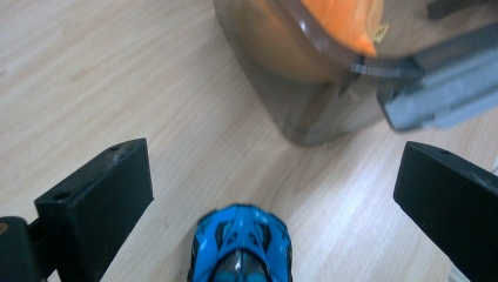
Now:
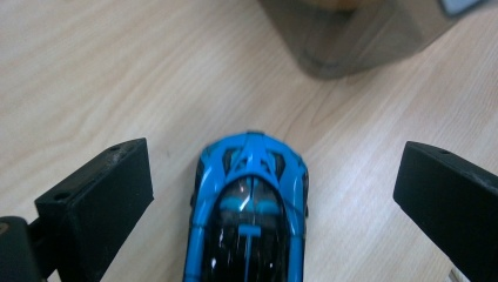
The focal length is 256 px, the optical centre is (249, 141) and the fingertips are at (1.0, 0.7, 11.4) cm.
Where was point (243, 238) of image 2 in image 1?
out of view
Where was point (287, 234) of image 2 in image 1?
out of view
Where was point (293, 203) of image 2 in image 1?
[279, 275]
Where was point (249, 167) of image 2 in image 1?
[239, 241]
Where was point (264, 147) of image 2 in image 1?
[252, 219]
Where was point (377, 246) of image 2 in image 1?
out of view
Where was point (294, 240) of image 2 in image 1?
out of view
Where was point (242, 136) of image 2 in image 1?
[232, 210]
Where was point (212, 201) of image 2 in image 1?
[206, 276]
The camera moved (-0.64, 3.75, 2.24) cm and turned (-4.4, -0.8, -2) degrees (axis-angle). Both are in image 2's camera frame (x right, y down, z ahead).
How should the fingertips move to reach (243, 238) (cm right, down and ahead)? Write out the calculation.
In image 1: out of view, so can't triangulate
Depth ≈ 13.0 cm
Right of the camera = (x - centre x) * depth / focal length = (243 - 249) * 13.0 / 256 = -0.3 cm
Down from the camera = (y - centre y) * depth / focal length = (238 - 141) * 13.0 / 256 = 4.9 cm
Offset = (right, down, depth) - fingertips = (-0.3, 4.9, 13.0) - (1.0, 0.7, 11.4) = (-1.3, 4.2, 1.6) cm
If I closed now, would that point be between the fingertips? no
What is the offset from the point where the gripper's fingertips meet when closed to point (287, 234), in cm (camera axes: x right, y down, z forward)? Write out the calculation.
In image 1: out of view, so can't triangulate
Depth ≈ 13.6 cm
Right of the camera = (x - centre x) * depth / focal length = (287 - 249) * 13.6 / 256 = 2.0 cm
Down from the camera = (y - centre y) * depth / focal length = (234 - 141) * 13.6 / 256 = 4.9 cm
Offset = (right, down, depth) - fingertips = (2.0, 4.9, 13.6) - (1.0, 0.7, 11.4) = (1.0, 4.2, 2.2) cm
If I closed now, would that point be between the fingertips? no
